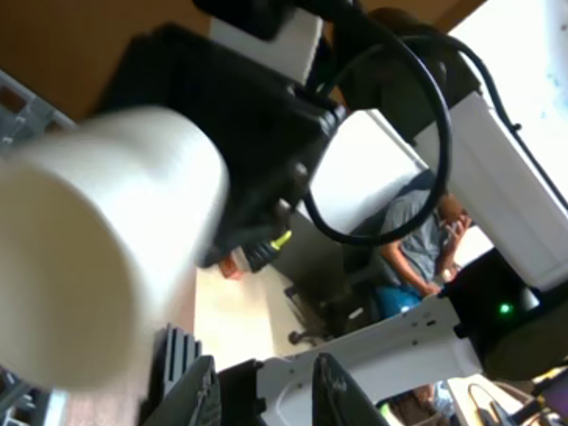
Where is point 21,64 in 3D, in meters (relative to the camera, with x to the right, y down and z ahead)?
(-0.357, -0.201, 0.669)

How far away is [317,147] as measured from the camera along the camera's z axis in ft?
0.712

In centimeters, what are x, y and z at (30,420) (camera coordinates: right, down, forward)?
(-23.2, 19.0, 45.8)

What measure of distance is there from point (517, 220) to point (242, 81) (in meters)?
0.243

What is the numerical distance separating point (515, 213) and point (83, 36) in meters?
0.586

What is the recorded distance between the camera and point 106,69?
0.708m

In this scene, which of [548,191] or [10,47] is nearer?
[548,191]

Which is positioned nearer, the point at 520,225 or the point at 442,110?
the point at 442,110

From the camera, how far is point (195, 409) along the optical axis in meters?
0.076

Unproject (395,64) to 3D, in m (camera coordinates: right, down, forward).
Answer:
(0.063, -0.083, 0.285)

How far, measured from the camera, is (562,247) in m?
0.375

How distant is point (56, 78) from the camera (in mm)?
694

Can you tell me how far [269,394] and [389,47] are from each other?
1.083 feet

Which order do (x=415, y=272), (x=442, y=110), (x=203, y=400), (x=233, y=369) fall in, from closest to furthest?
1. (x=203, y=400)
2. (x=442, y=110)
3. (x=233, y=369)
4. (x=415, y=272)

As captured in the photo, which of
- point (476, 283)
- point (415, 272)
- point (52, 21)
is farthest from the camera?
point (415, 272)

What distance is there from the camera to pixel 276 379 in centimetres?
47.5

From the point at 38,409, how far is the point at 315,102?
1.334 feet

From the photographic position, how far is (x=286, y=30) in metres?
0.224

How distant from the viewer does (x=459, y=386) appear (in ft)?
5.144

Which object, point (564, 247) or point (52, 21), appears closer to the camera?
point (564, 247)

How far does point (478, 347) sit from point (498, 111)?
0.195 meters

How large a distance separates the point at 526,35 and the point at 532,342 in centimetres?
248.2

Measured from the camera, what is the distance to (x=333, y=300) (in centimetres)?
303.8
